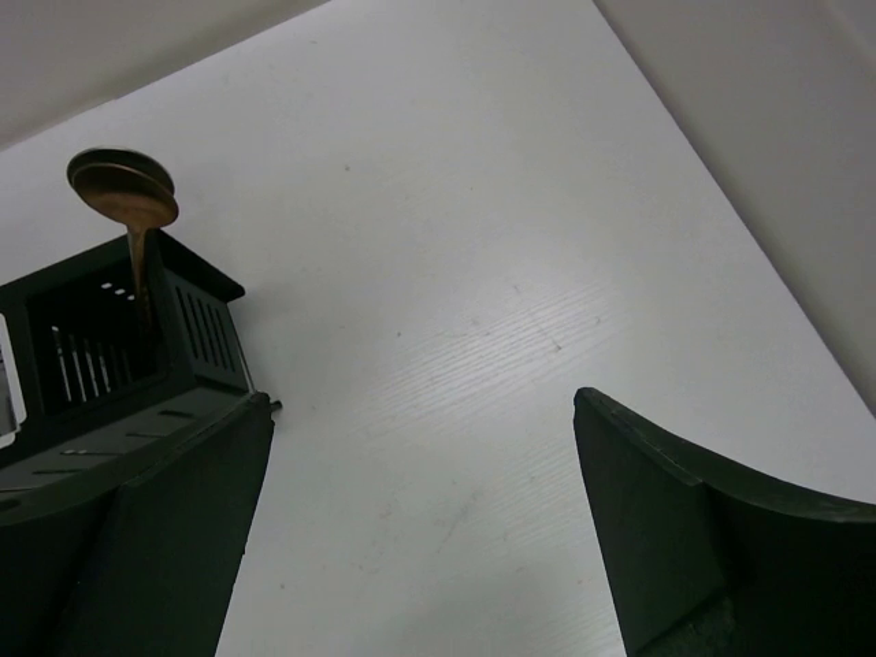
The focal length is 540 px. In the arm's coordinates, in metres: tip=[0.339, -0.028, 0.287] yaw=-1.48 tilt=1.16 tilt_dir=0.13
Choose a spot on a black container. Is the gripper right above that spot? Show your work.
Black container: pixel (184, 379)
Spot straight below the gripper: (467, 455)
Error right in the image ≈ -0.148 m
Error up in the image ≈ 0.035 m
Image right, in the arm's axes = (cos(yaw), sin(yaw)) = (cos(-1.48), sin(-1.48)) = (0.091, -0.996)
Image up, in the arm's axes = (-sin(yaw), cos(yaw)) = (0.996, 0.091)
Move = error right · image right + error up · image up = -0.148 · (0.091, -0.996) + 0.035 · (0.996, 0.091) = (0.021, 0.151) m
Target = tip + move = (0.339, -0.028) + (0.021, 0.151) = (0.360, 0.123) m
Length of the move = √(0.021² + 0.151²) = 0.152 m
Lined up (within 0.02 m)? 0.152 ≥ 0.02, so no
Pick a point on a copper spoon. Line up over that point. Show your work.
Copper spoon: pixel (119, 184)
Spot straight below the gripper: (467, 455)
Error right in the image ≈ -0.160 m
Error up in the image ≈ 0.122 m
Image right, in the arm's axes = (cos(yaw), sin(yaw)) = (cos(-1.48), sin(-1.48)) = (0.091, -0.996)
Image up, in the arm's axes = (-sin(yaw), cos(yaw)) = (0.996, 0.091)
Move = error right · image right + error up · image up = -0.160 · (0.091, -0.996) + 0.122 · (0.996, 0.091) = (0.107, 0.170) m
Target = tip + move = (0.339, -0.028) + (0.107, 0.170) = (0.446, 0.142) m
Length of the move = √(0.107² + 0.170²) = 0.201 m
Lined up before moving (within 0.02 m)? 0.201 ≥ 0.02, so no
